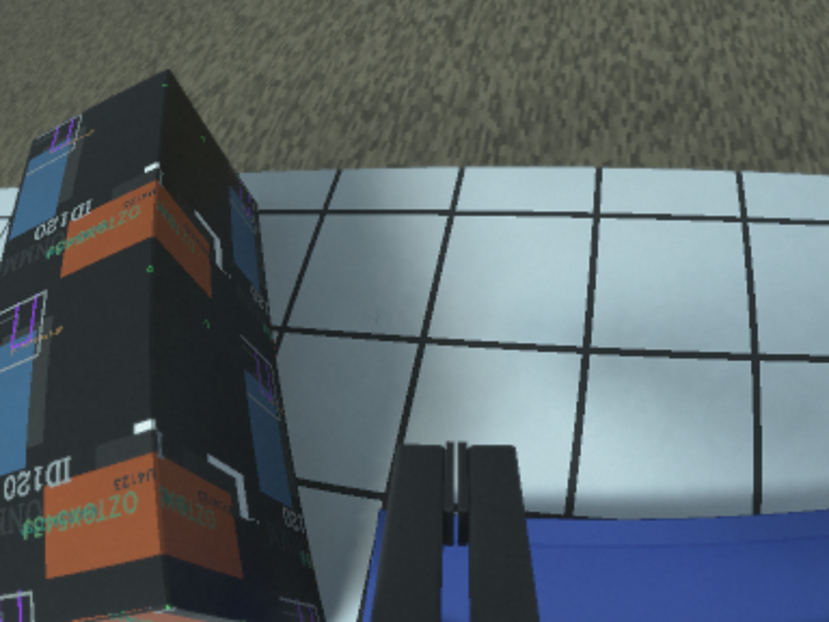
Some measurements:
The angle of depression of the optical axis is 56 degrees.
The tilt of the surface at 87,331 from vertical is 90 degrees.
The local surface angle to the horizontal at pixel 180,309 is 90 degrees.
